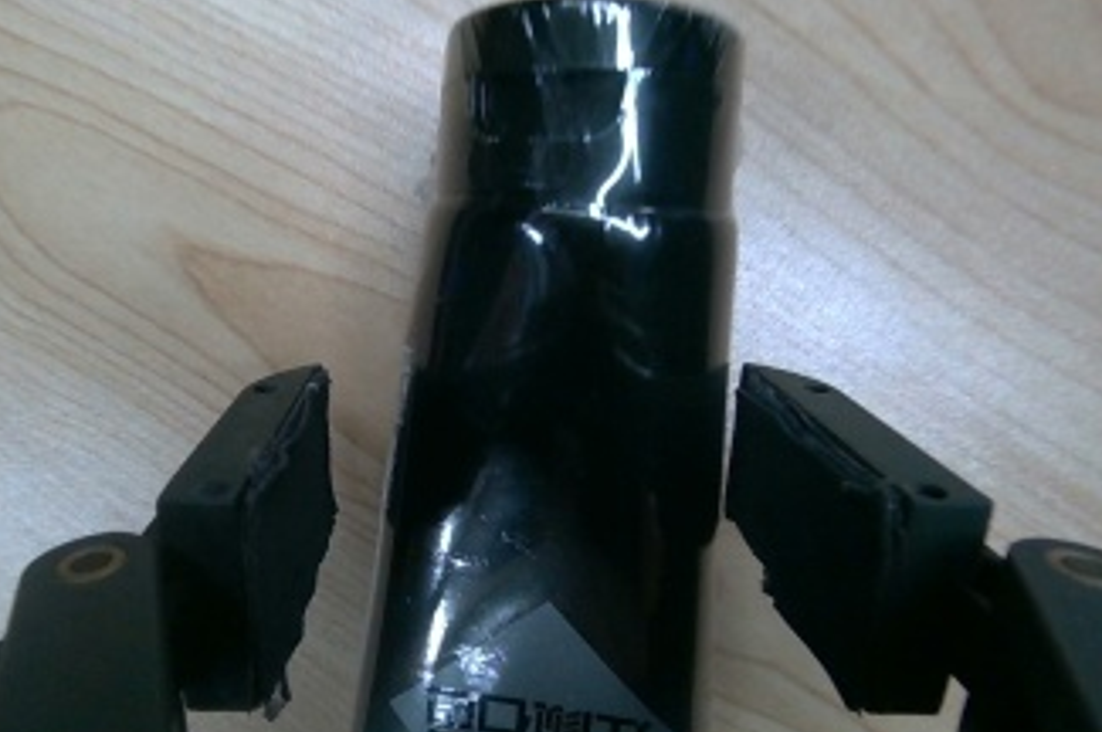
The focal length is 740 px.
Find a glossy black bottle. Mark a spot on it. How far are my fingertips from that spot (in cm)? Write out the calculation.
Where the fingertips would meet: pixel (525, 418), depth ≈ 11.2 cm
Glossy black bottle: pixel (554, 479), depth ≈ 8.6 cm
Forward = object depth − fingertip depth = 8.6 − 11.2 = -2.6 cm
Right of the fingertips ≈ 0.1 cm
Down from the fingertips ≈ 0.6 cm
Straight-line distance = √(forward² + right² + down²) = √((-2.6)² + 0.1² + 0.6²) = 2.7 cm
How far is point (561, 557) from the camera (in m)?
0.087
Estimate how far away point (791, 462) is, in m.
0.081
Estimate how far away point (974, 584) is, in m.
0.067
